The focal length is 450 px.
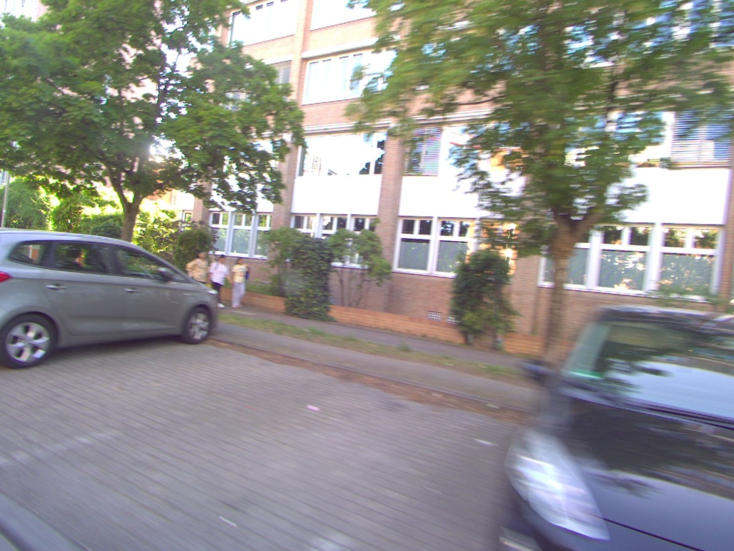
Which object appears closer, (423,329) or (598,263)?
(423,329)

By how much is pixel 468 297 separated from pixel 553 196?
4.80 metres

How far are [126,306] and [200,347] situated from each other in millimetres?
1615

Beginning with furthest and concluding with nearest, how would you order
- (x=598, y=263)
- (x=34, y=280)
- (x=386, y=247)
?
(x=386, y=247), (x=598, y=263), (x=34, y=280)

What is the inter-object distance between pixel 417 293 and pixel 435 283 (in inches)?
31.8

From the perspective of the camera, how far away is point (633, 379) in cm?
345

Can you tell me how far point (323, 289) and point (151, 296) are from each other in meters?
7.36

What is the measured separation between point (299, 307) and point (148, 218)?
20.7m

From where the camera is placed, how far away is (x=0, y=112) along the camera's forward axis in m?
9.40

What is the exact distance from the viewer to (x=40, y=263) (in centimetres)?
521

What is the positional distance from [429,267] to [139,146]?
35.4ft

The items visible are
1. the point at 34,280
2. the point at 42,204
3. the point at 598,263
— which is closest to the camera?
the point at 34,280

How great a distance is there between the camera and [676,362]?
410cm

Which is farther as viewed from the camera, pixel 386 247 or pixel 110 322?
pixel 386 247

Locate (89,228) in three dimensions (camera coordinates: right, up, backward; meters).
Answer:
(-13.76, 2.22, -21.88)

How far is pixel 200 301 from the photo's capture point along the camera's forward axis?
7.55 meters

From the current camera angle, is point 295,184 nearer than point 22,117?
No

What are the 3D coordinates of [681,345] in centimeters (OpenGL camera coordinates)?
(192, -41, -285)

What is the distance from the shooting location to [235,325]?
33.3 feet

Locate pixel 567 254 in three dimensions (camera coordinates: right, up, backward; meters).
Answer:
(3.23, 0.33, -7.49)

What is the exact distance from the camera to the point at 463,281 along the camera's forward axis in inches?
442

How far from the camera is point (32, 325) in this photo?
16.8 feet

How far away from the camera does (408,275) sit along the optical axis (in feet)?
58.7
